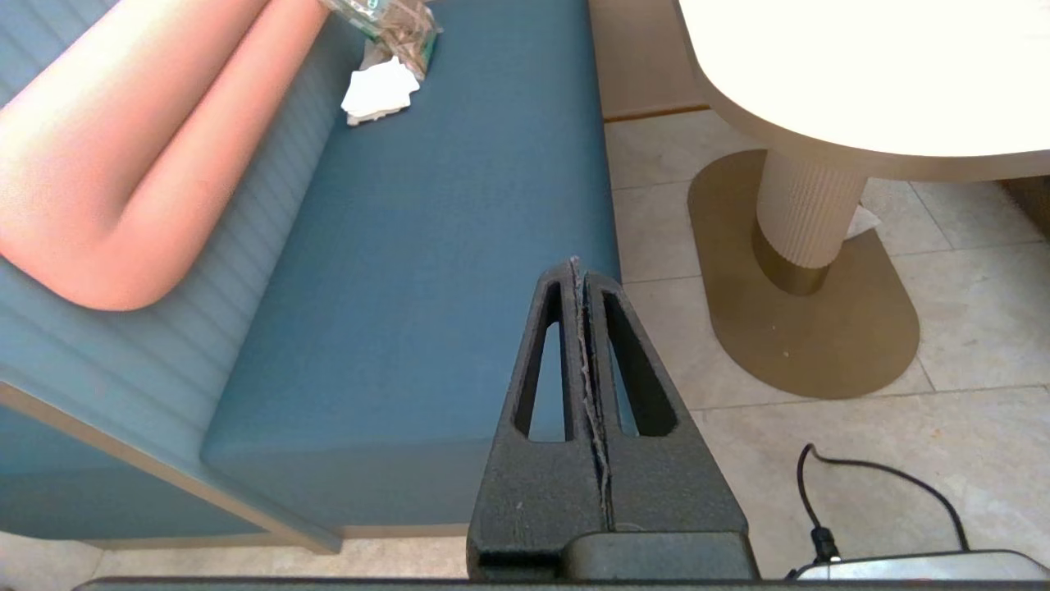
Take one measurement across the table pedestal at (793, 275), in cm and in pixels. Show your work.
True size ≈ 40.1 cm
Edges: (709, 304), (881, 246)
Size in the image = √((881 − 709)² + (304 − 246)²) = 182 px
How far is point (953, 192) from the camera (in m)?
1.217
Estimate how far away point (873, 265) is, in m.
1.127
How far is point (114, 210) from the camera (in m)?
0.592
